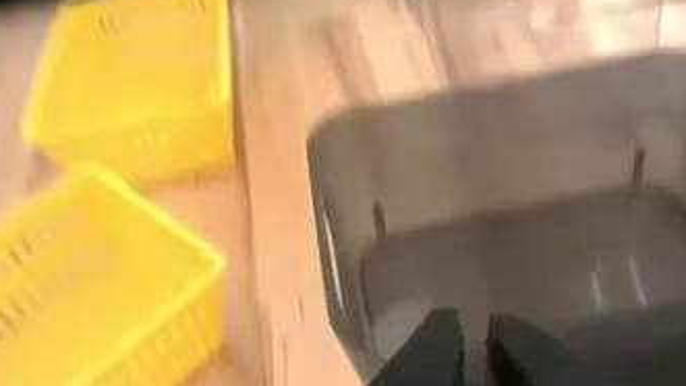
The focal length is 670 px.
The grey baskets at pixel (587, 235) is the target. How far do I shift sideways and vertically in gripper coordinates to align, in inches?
The in-plane displacement from the gripper axis to the grey baskets at pixel (587, 235) amounts to 3.0 in right and 2.9 in down.
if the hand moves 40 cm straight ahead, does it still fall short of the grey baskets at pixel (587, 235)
no
